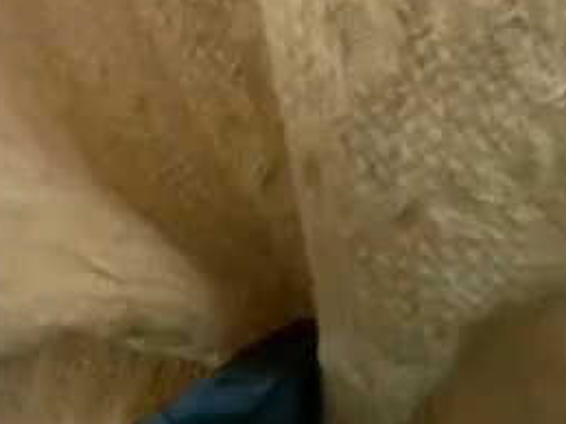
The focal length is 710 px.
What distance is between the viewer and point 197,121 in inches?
3.92

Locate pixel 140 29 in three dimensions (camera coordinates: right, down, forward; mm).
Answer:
(-18, -24, 99)

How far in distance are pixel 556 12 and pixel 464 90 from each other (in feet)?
0.045

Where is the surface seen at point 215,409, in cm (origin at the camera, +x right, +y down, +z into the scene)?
(-0.6, 2.0, 7.3)

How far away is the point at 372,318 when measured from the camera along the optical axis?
9.1cm

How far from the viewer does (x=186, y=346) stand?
0.333 feet

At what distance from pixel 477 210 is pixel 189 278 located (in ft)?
0.132

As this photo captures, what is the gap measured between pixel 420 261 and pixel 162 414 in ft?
0.116

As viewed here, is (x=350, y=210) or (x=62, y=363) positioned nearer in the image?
(x=350, y=210)

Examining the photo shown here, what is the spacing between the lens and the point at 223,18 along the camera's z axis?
95 mm

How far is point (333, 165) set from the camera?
0.086 meters

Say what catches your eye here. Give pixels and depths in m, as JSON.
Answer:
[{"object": "towel", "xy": [457, 274], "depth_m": 0.088}]

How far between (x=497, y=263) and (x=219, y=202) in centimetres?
3.9

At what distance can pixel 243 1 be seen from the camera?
0.306 feet

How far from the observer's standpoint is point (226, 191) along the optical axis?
10.1 cm

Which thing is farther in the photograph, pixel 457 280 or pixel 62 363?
pixel 62 363

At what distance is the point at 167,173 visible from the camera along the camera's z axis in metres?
0.102

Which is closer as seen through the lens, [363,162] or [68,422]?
[363,162]
